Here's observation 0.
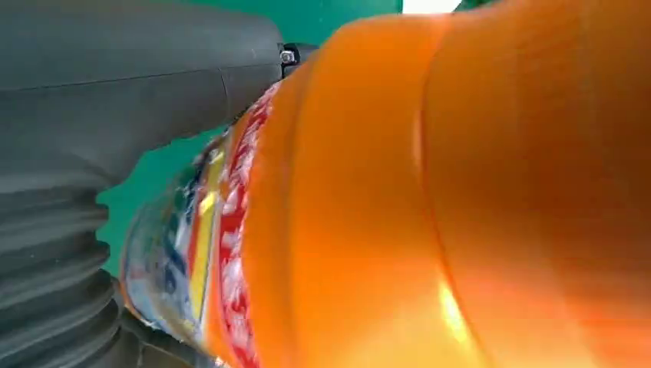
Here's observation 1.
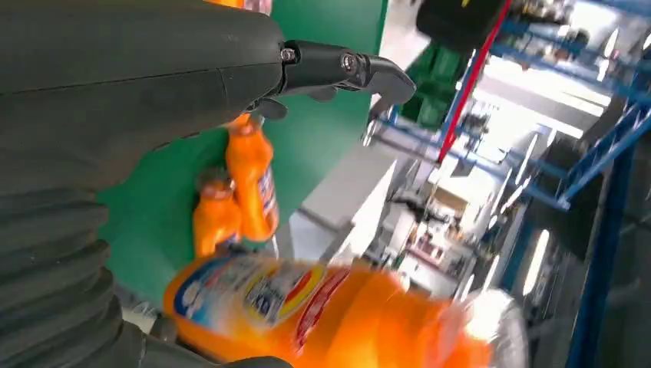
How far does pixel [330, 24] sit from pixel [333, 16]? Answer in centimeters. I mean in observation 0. Estimated: 1.4 centimetres.
